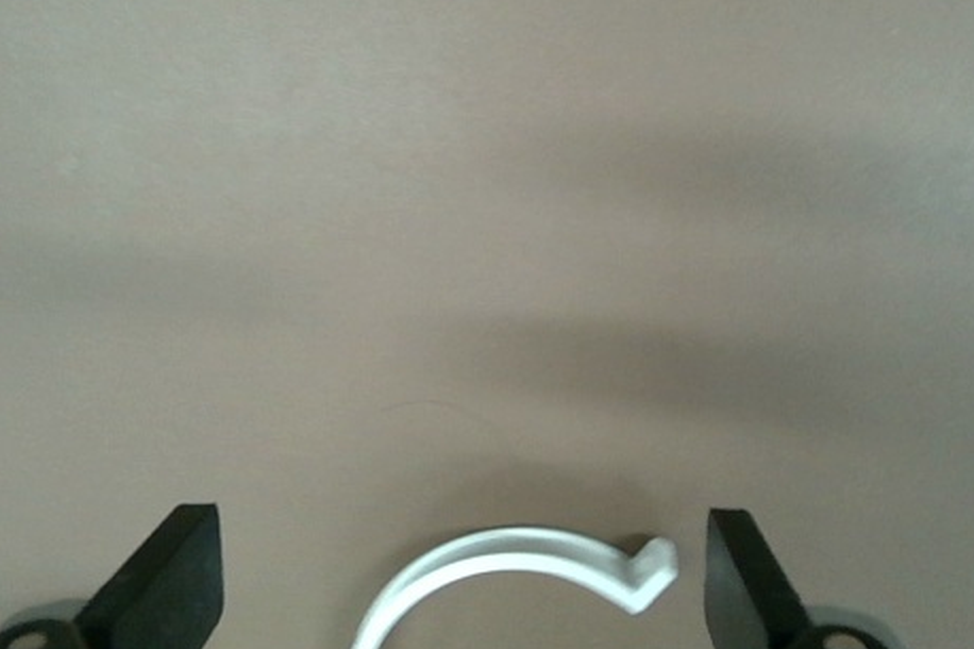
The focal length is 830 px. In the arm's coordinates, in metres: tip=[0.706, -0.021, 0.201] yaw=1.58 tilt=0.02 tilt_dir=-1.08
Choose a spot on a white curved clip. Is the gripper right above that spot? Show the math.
White curved clip: at (628, 581)
Where the gripper would land: (499, 336)
Gap right in the image ≈ 0.055 m
Gap up in the image ≈ -0.107 m
Image right, in the arm's axes = (cos(yaw), sin(yaw)) = (cos(1.58), sin(1.58)) = (-0.009, 1.000)
Image up, in the arm's axes = (-sin(yaw), cos(yaw)) = (-1.000, -0.009)
Move = gap right × image right + gap up × image up = 0.055 × (-0.009, 1.000) + (-0.107) × (-1.000, -0.009) = (0.107, 0.056) m
Goal = tip + move = (0.706, -0.021) + (0.107, 0.056) = (0.813, 0.035) m
Distance to move = √(0.107² + 0.056²) = 0.121 m
Lined up (within 0.02 m)? 0.121 ≥ 0.02, so no
